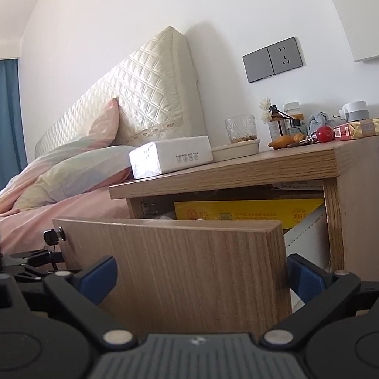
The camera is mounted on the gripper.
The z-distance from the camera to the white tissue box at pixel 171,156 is 47.6 centimetres.
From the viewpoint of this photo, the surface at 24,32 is 258.7 centimetres away.
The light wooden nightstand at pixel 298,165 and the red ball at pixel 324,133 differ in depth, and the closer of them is the light wooden nightstand.
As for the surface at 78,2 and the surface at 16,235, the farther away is the surface at 78,2.
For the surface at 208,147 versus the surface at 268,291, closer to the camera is the surface at 268,291.
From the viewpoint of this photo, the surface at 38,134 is 242.0 centimetres away.
